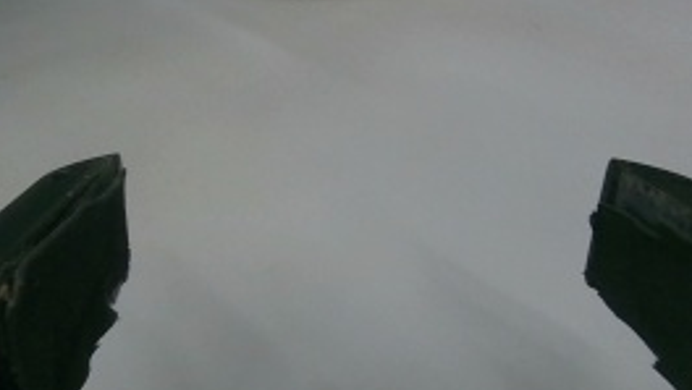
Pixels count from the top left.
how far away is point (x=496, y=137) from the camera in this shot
That's 22.8 centimeters.
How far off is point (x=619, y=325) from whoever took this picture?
Somewhere near 17.0 centimeters.
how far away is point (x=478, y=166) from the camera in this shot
21.5 centimeters, roughly.
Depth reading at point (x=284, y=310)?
The depth is 16.7 centimeters.
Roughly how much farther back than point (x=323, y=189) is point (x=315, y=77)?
Depth difference is 4.9 centimeters.
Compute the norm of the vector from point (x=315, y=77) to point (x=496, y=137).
Close to 8.2 centimeters.
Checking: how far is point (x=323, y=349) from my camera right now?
I'd say 15.9 centimeters.
